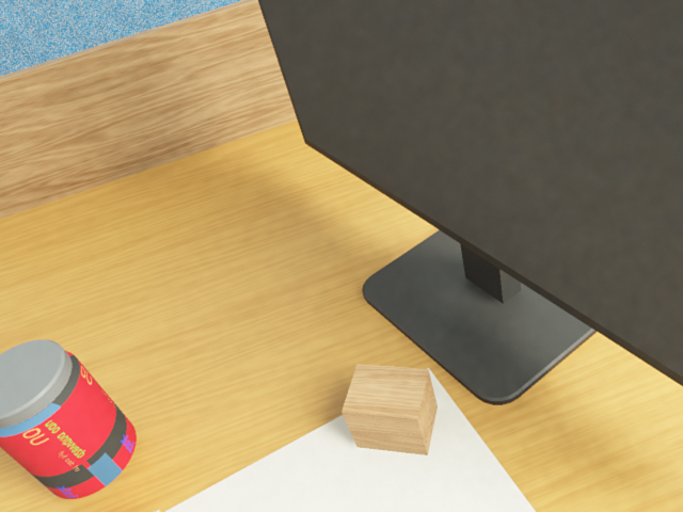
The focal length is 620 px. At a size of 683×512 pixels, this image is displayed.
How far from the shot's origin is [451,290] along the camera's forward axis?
635mm

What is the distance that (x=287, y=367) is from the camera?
627 millimetres

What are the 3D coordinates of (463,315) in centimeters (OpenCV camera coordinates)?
(12.1, 5.8, 60.6)

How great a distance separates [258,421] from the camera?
586mm

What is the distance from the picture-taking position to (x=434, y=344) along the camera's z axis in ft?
1.932

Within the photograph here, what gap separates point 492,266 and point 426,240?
132 mm

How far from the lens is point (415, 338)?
1.968ft

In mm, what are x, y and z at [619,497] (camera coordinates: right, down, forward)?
(208, 180, 451)

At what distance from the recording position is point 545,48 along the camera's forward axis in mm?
364

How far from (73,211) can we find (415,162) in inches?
23.85

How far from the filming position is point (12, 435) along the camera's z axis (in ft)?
1.643

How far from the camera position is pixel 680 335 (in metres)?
0.398

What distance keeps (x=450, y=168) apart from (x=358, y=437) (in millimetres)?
243

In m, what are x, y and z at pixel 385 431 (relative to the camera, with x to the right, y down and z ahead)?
(0.036, 0.143, 0.505)

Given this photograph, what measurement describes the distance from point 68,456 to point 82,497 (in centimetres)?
5.9

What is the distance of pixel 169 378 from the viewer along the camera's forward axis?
25.85 inches

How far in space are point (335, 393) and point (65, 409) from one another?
22.8cm
